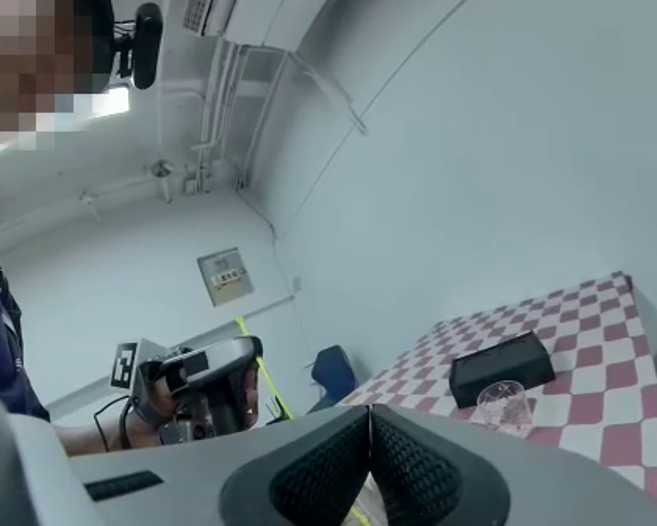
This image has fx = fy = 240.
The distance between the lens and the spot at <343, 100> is 145.2 cm.
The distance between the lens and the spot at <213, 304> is 235.1 cm.
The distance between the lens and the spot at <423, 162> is 113.7 cm.
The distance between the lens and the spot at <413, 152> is 116.9 cm.
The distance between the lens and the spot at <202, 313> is 227.2 cm.
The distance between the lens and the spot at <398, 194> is 132.1 cm.
